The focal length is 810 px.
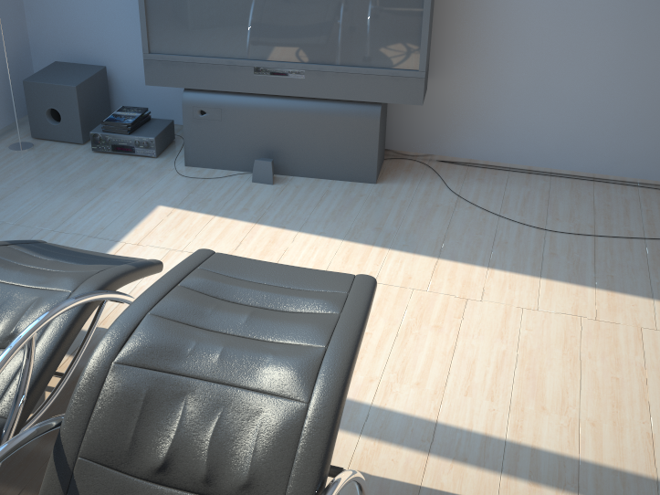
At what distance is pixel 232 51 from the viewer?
471cm

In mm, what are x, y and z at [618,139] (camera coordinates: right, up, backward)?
(1697, 638, -4844)

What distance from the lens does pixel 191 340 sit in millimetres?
2239

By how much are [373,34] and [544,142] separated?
1.28 meters

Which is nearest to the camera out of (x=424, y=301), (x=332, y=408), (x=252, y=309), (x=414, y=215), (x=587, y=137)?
(x=332, y=408)

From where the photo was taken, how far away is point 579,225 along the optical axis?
14.6 ft

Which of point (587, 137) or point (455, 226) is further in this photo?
point (587, 137)

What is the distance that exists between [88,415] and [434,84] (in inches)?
137

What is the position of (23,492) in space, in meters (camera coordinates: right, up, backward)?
(-1.01, -0.81, -2.64)

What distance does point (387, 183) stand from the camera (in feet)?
16.0

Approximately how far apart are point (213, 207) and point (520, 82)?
1.96m

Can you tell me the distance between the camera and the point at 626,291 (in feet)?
12.6

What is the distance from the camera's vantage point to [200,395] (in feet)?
6.94

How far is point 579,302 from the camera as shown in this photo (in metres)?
3.76

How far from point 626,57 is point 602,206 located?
0.85 m

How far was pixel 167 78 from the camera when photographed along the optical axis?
4.84m

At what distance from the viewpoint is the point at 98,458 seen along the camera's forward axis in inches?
80.6

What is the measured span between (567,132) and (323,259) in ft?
6.04

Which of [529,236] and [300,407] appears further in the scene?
[529,236]

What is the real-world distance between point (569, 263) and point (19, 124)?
3.86 metres

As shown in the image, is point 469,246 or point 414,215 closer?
point 469,246

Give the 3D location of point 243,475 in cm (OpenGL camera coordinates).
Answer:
(-21, -55, -197)

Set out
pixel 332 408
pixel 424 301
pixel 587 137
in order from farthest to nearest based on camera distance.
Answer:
1. pixel 587 137
2. pixel 424 301
3. pixel 332 408
